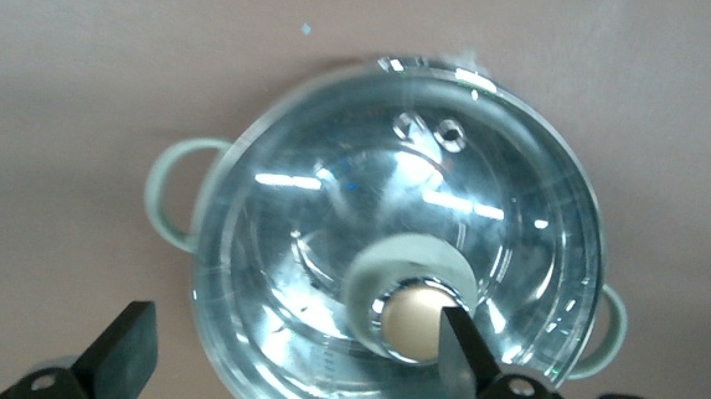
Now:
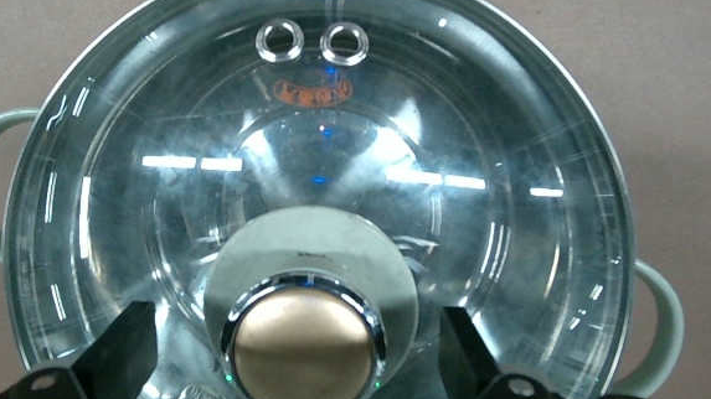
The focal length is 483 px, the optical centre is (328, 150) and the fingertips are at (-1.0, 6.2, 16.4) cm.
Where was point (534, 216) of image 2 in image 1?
[534, 241]
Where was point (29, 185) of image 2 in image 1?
[218, 199]
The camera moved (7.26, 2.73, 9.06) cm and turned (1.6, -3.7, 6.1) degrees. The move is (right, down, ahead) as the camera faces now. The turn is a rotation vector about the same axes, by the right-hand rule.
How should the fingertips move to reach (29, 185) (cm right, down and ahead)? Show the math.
In image 1: (218, 199)
Lens distortion: small
Corrected for the turn = (218, 199) rotated by (-1.6, 3.7, -6.1) degrees = (256, 222)
Shift in x = 256 - 29 = 227 px
Pixels from centre = 256 - 328 = -72 px
Depth = (focal length × move right - pixels from centre × move ahead) / shift = (483 × 7.26 - (-72) × 9.06) / 227 = (3506.58 - (-652.32)) / 227 = 4158.9 / 227 = 18.3 cm
Right of the camera ≈ -11.5 cm
Down from the camera ≈ 1.3 cm
Offset = (right, down, depth) - fingertips = (-11.5, 1.3, 18.3) - (-1.0, 6.2, 16.4) = (-10.5, -4.9, 1.9) cm
Between the fingers? no
